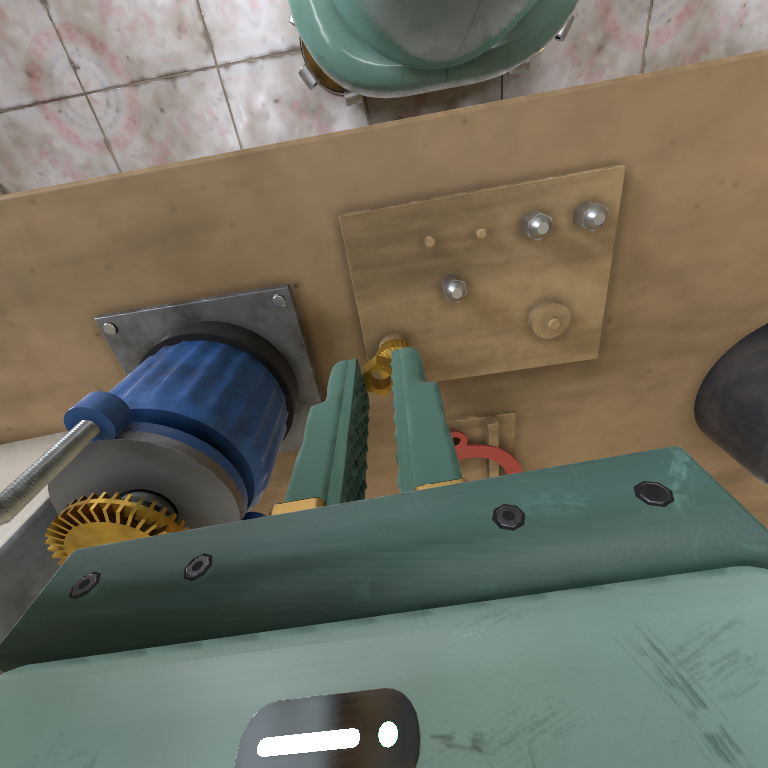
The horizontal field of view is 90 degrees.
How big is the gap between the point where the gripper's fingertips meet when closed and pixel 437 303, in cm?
11.0

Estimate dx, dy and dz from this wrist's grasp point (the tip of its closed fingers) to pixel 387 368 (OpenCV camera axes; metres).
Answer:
(0.003, -0.003, -0.004)

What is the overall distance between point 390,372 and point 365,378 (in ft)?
0.034

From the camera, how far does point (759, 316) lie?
0.262 meters

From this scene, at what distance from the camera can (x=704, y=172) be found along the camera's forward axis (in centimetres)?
21.6

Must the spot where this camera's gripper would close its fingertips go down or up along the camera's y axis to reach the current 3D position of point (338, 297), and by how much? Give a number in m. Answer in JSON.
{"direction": "up", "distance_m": 0.053}

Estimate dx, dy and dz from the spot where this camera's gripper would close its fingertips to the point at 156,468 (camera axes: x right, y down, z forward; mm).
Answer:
(-98, 41, 15)

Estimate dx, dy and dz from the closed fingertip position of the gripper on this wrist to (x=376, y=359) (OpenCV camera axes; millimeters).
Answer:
(-1, -6, -1)

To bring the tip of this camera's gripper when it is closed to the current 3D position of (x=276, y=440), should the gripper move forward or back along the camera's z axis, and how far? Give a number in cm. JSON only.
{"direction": "forward", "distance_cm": 7.7}

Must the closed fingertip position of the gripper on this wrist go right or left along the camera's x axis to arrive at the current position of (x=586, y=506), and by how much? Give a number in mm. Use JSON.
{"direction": "right", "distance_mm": 31}

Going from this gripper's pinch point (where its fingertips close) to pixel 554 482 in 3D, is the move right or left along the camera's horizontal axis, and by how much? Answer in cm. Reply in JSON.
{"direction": "right", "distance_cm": 2.9}

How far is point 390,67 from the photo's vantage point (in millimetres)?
611

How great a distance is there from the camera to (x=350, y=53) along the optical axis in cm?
60.1

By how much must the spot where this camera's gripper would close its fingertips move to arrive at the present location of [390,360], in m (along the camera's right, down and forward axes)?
(0.004, -0.006, 0.002)

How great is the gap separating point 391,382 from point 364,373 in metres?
0.011

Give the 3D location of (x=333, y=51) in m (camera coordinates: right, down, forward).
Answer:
(-0.080, -0.525, 0.601)

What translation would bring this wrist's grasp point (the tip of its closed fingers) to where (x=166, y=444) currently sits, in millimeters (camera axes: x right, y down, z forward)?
(-91, 29, 10)

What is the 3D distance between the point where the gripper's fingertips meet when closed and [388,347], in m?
0.085

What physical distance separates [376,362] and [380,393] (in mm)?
14

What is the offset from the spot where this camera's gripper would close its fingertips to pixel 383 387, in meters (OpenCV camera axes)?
(0.002, 0.005, 0.002)
